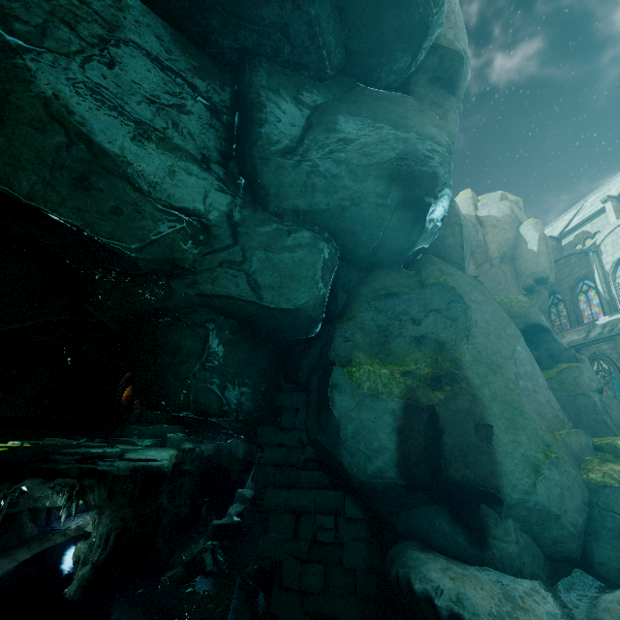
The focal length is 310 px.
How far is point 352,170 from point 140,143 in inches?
143

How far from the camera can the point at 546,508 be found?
4078 millimetres

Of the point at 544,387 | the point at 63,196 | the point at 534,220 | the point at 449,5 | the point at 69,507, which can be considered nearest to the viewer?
the point at 63,196

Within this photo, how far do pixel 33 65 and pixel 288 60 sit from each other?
13.5 ft

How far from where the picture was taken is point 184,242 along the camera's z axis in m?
5.48

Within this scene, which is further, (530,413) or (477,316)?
(477,316)

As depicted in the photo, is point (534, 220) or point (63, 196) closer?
point (63, 196)

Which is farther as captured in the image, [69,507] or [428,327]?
[69,507]

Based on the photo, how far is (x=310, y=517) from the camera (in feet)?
21.9

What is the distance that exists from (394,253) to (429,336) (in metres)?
2.06

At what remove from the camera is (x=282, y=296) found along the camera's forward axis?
6148 mm

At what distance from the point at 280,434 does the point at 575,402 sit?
6894 millimetres

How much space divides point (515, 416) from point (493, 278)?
960 inches

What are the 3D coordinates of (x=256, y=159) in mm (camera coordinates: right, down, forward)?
(-1027, -2878, 5922)

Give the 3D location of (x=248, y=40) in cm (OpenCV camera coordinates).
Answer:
(-112, -492, 565)

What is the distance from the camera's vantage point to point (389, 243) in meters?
6.85

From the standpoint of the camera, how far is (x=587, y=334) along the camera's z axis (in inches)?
808

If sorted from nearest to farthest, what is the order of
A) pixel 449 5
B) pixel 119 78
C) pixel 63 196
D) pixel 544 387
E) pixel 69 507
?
pixel 63 196, pixel 119 78, pixel 544 387, pixel 449 5, pixel 69 507

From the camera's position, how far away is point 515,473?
168 inches

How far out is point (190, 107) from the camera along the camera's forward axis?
18.4 feet

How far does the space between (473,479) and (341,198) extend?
200 inches

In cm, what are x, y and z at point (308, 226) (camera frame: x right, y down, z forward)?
(-3, -175, 647)

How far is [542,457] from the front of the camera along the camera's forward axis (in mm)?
4367
